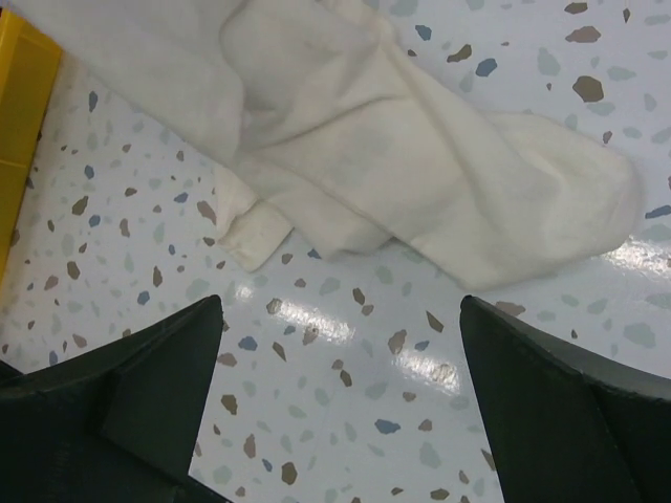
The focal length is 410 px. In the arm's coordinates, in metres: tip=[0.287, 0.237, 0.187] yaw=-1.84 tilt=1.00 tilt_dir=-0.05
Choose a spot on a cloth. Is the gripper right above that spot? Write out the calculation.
Cloth: at (299, 93)
Where the gripper would land: (416, 300)
Offset right in the image: about -0.070 m
Offset up in the image: about 0.146 m
Image right, in the arm's axes = (cos(yaw), sin(yaw)) = (cos(-1.84), sin(-1.84)) = (-0.266, -0.964)
Image up, in the arm's axes = (-sin(yaw), cos(yaw)) = (0.964, -0.266)
Move = offset right * image right + offset up * image up = -0.070 * (-0.266, -0.964) + 0.146 * (0.964, -0.266) = (0.159, 0.029) m
New position = tip + move = (0.287, 0.237) + (0.159, 0.029) = (0.446, 0.266) m
Distance to move = sqrt(0.159^2 + 0.029^2) = 0.162 m
Lined up (within 0.02 m)? 0.162 >= 0.02, so no
